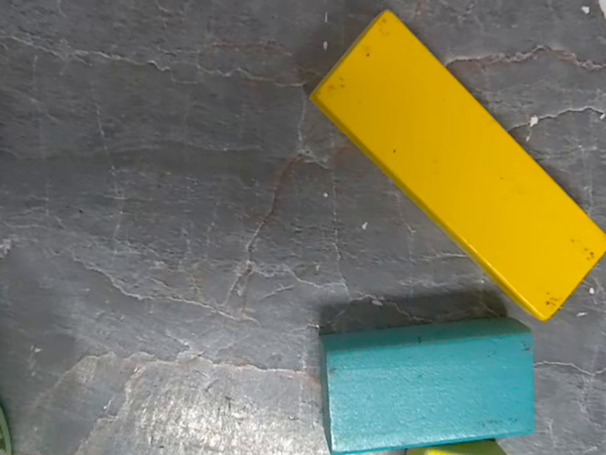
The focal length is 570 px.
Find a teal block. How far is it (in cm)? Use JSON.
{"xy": [425, 386], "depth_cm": 16.2}
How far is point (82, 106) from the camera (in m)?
0.162
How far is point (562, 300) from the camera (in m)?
0.164
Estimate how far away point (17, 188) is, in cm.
16.2
